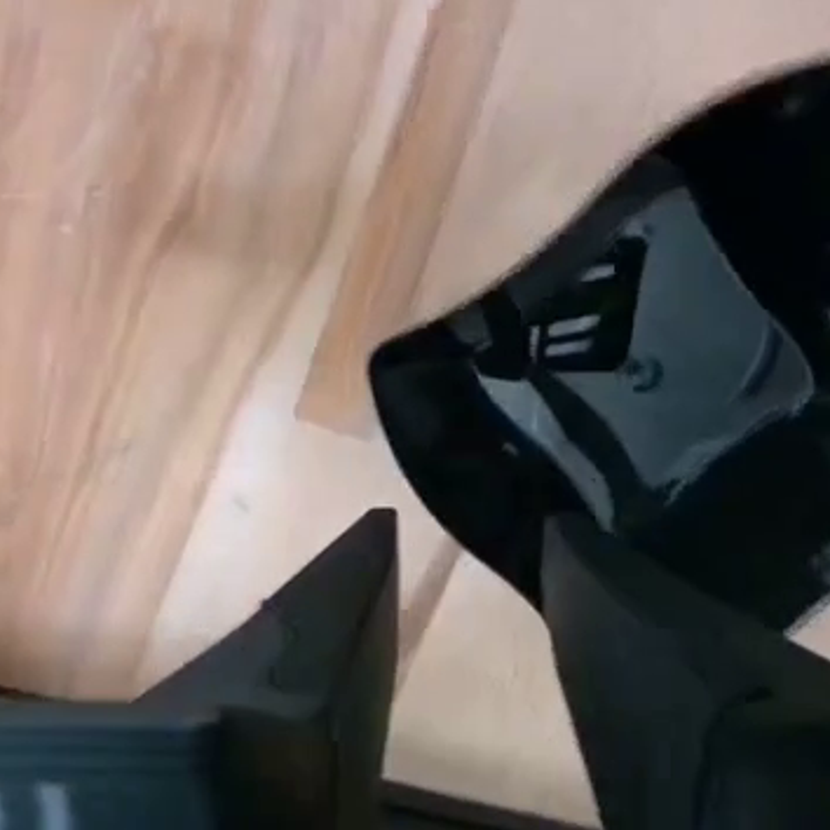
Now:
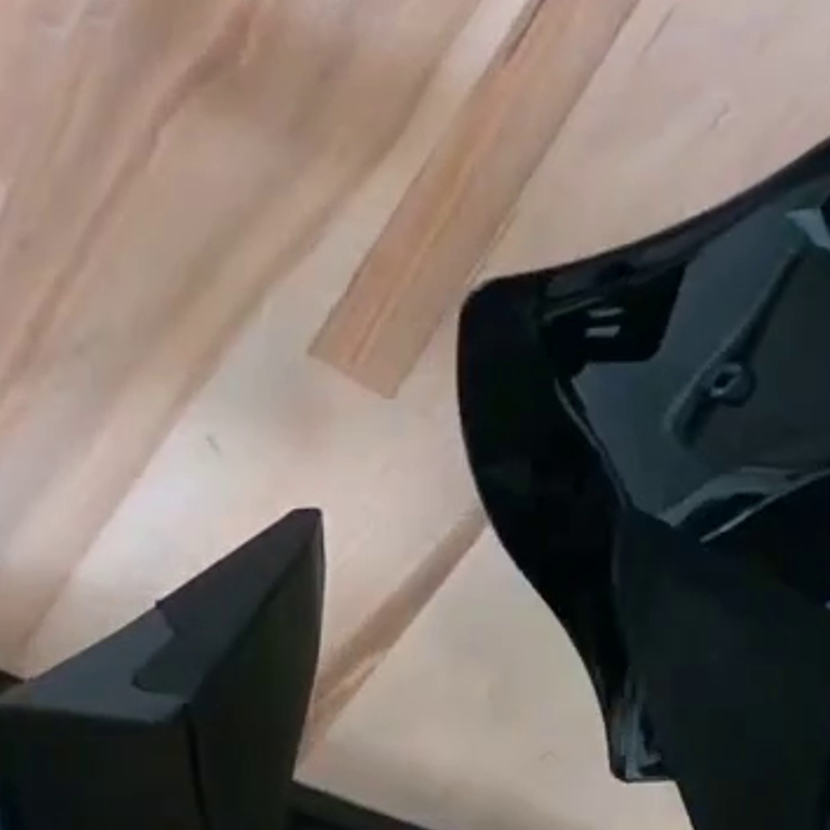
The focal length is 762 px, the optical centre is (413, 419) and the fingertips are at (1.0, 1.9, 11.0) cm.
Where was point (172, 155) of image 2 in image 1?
[162, 295]
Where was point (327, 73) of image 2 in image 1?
[260, 210]
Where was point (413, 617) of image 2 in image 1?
[427, 624]
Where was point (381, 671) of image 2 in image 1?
[411, 673]
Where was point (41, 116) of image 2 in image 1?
[66, 288]
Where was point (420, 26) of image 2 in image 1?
[318, 162]
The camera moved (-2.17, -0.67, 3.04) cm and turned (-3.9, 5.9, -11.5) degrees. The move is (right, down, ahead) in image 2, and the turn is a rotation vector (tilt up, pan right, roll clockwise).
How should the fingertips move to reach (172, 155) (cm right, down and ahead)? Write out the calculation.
In image 1: (162, 295)
Lens distortion: small
With the camera's turn undone = (162, 295) rotated by (3.9, -5.9, 11.5) degrees = (105, 177)
Shift in x = 105 - 172 = -67 px
Pixels from centre = 105 - 413 = -308 px
Depth = (focal length * move right - pixels from centre * move ahead) / shift = (762 * (-2.17) - (-308) * 3.04) / (-67) = (-1653.54 - (-936.32)) / (-67) = -717.22 / (-67) = 10.7 cm
Right of the camera = (x - centre x) * depth / focal length = (172 - 413) * 10.7 / 762 = -3.4 cm
Down from the camera = (y - centre y) * depth / focal length = (155 - 419) * 10.7 / 762 = -3.7 cm
From the fingertips = (right, down, depth) - fingertips = (-3.4, -3.7, 10.7) - (1.0, 1.9, 11.0) = (-4.4, -5.6, -0.3) cm
If I closed now, would that point be between the fingertips? no
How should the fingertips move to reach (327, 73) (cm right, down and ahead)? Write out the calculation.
In image 1: (260, 210)
Lens distortion: small
With the camera's turn undone = (260, 210) rotated by (3.9, -5.9, 11.5) degrees = (225, 112)
Shift in x = 225 - 327 = -102 px
Pixels from centre = 225 - 413 = -188 px
Depth = (focal length * move right - pixels from centre * move ahead) / shift = (762 * (-2.17) - (-188) * 3.04) / (-102) = (-1653.54 - (-571.52)) / (-102) = -1082.02 / (-102) = 10.6 cm
Right of the camera = (x - centre x) * depth / focal length = (327 - 413) * 10.6 / 762 = -1.2 cm
Down from the camera = (y - centre y) * depth / focal length = (73 - 419) * 10.6 / 762 = -4.8 cm
From the fingertips = (right, down, depth) - fingertips = (-1.2, -4.8, 10.6) - (1.0, 1.9, 11.0) = (-2.2, -6.7, -0.4) cm
If I closed now, would that point be between the fingertips? no
